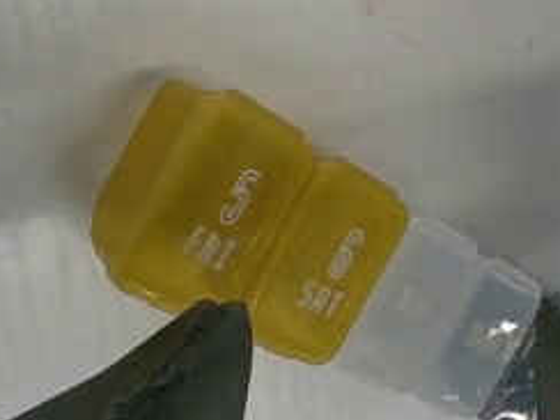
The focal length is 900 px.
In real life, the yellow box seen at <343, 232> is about 0.040 m long.
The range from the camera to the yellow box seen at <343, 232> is 0.184 m.
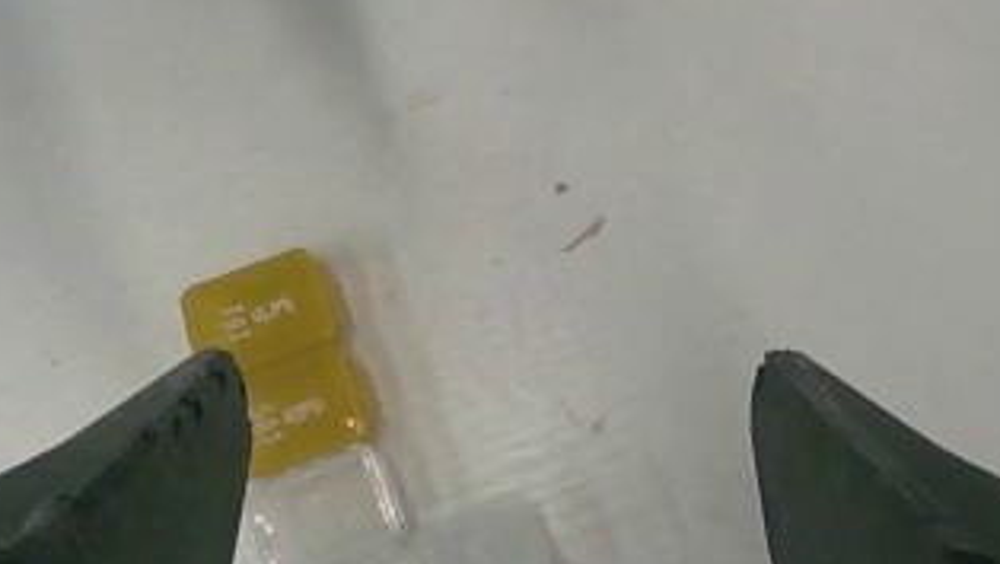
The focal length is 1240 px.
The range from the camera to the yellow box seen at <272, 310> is 0.350 m.
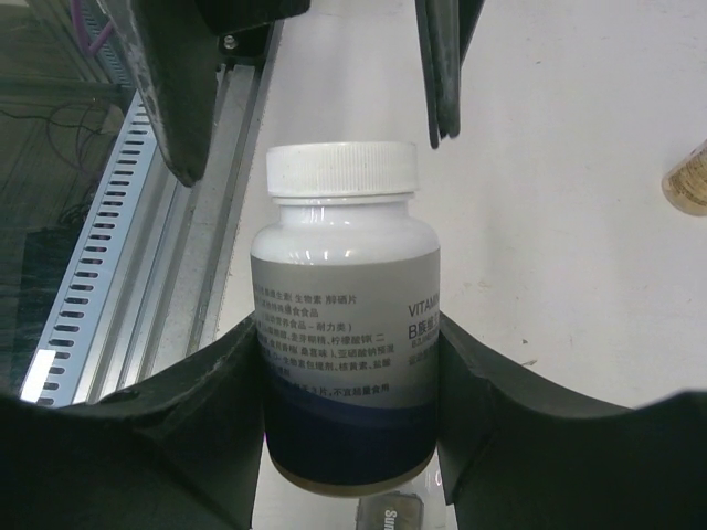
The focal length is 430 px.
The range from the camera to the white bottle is 0.093 m.
